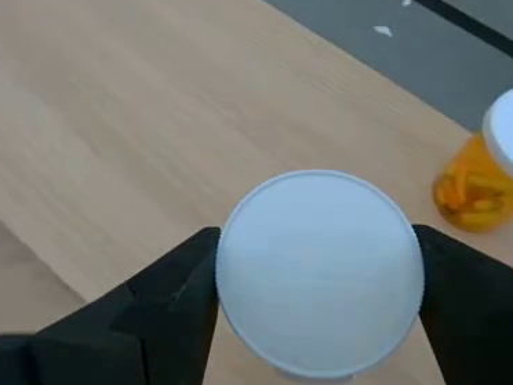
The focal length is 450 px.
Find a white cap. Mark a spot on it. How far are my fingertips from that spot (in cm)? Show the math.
Where the fingertips would meet: pixel (313, 242), depth ~ 10.9 cm
White cap: pixel (319, 271), depth ~ 9.6 cm
Forward = object depth - fingertip depth = 9.6 - 10.9 = -1.3 cm
Right of the fingertips ~ 0.0 cm
Down from the fingertips ~ 0.4 cm
Total distance = sqrt(forward**2 + right**2 + down**2) = sqrt((-1.3)**2 + 0.0**2 + 0.4**2) = 1.4 cm
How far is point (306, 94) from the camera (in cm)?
25.2
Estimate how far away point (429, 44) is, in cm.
147.3
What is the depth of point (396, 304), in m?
0.09
